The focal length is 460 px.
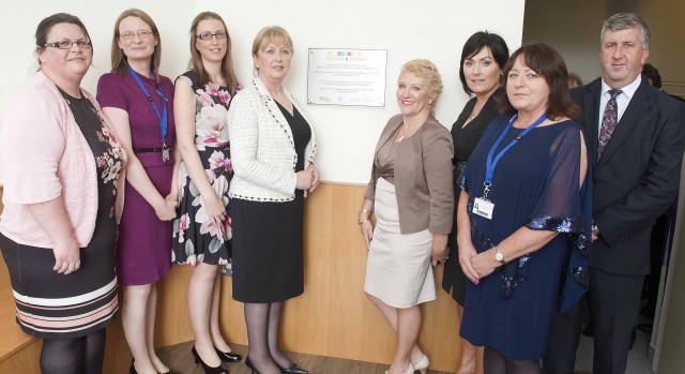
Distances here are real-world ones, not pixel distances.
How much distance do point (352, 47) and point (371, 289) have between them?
4.41ft

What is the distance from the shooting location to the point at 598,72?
5285 mm

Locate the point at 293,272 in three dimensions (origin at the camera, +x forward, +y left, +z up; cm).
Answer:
(245, 26, -46)

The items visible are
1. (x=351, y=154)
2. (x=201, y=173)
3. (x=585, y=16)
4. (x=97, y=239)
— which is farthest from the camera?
(x=585, y=16)

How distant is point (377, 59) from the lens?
2.54 m

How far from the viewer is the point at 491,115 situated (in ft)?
6.94

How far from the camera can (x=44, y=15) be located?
7.25 ft

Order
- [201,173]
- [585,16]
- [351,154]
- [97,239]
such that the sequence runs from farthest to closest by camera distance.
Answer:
1. [585,16]
2. [351,154]
3. [201,173]
4. [97,239]

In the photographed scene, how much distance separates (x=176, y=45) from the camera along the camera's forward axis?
2756 mm

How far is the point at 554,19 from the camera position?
5.36 metres

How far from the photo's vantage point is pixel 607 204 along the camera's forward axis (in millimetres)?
1917

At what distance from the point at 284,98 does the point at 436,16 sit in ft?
3.06

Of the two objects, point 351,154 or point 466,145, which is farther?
point 351,154

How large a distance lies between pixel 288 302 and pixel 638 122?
2097 mm

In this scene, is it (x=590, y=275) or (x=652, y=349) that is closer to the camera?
(x=590, y=275)

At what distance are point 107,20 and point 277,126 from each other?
3.81ft

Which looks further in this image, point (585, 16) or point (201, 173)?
point (585, 16)

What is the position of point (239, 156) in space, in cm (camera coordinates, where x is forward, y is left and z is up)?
(215, 49, 14)

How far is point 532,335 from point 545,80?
37.3 inches

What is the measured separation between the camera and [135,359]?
2352mm

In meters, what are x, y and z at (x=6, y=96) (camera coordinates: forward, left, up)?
(2.13, 1.57, 0.42)

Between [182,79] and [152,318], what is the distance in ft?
4.24

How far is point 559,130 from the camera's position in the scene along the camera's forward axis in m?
1.63
